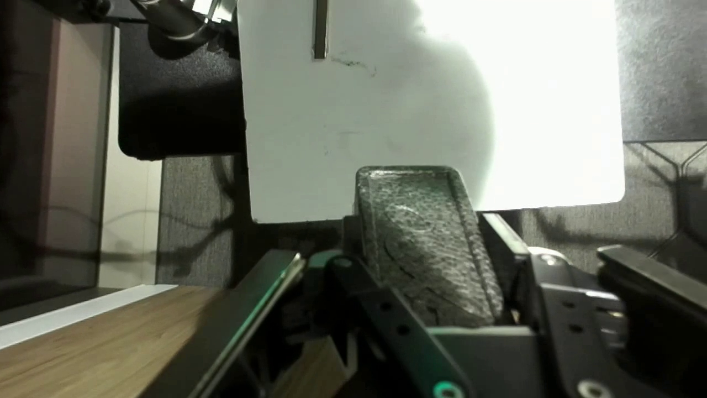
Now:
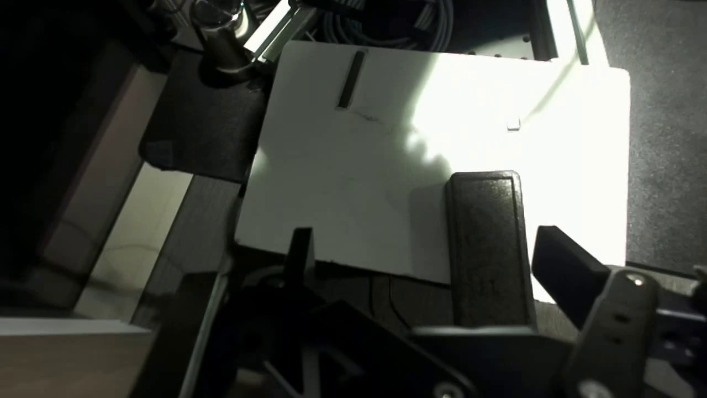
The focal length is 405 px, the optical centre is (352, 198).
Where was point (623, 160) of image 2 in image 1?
[612, 48]
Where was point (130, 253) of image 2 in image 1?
[130, 220]
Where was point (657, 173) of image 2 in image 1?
[642, 43]
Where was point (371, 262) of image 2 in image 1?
hidden
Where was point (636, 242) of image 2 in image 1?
[629, 119]
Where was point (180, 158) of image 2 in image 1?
[163, 144]
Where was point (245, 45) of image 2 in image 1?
[193, 7]
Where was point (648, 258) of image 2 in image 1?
[640, 132]
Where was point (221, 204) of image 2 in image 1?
hidden
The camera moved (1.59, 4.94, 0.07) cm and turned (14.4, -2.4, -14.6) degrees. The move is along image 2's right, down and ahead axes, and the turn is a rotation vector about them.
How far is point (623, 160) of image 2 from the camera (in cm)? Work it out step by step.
Match in image 1: (612, 48)
Lens distortion: small
With the camera's turn undone = (612, 48) rotated by (-14.4, 2.4, 14.6) degrees = (642, 222)
Disparity in y = 222 - 160 = 62 px
Pixels from centre = 222 - 198 = 24 px
Depth = (focal length · move down - pixels from centre · move ahead) / disparity = (405 · 4.94 - 24 · 0.07) / 62 = (2000.7 - 1.68) / 62 = 1999.02 / 62 = 32.2 cm
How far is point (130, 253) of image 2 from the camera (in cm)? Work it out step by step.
Match in image 1: (130, 220)
Lens distortion: small
With the camera's turn undone = (130, 220) rotated by (-14.4, 2.4, 14.6) degrees = (134, 267)
Disparity in y = 267 - 253 = 14 px
Pixels from centre = 267 - 198 = 69 px
Depth = (focal length · move down - pixels from centre · move ahead) / disparity = (405 · 4.94 - 69 · 0.07) / 14 = (2000.7 - 4.83) / 14 = 1995.87 / 14 = 142.6 cm
